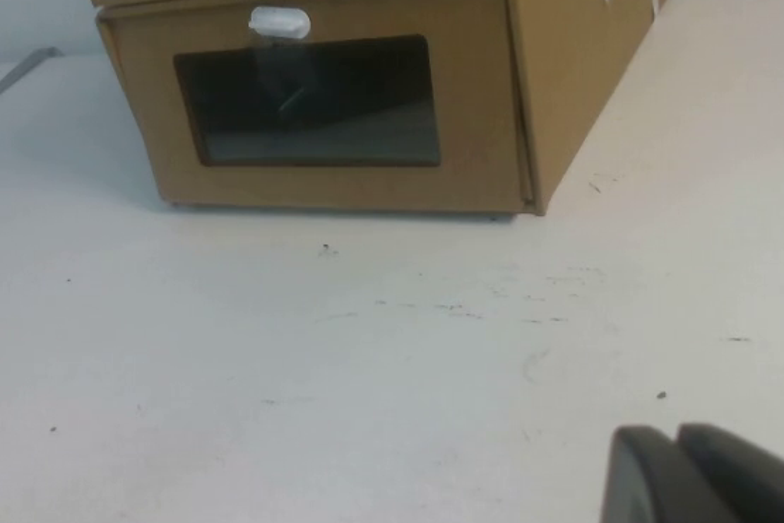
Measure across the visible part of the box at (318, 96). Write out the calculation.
Actual size ≈ 31.4 cm
Opposite edges: (127, 96), (609, 96)
Size in pixels = 609 - 127 = 482 px
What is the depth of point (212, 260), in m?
0.546
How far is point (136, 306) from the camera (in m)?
0.525
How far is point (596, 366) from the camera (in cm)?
37.7
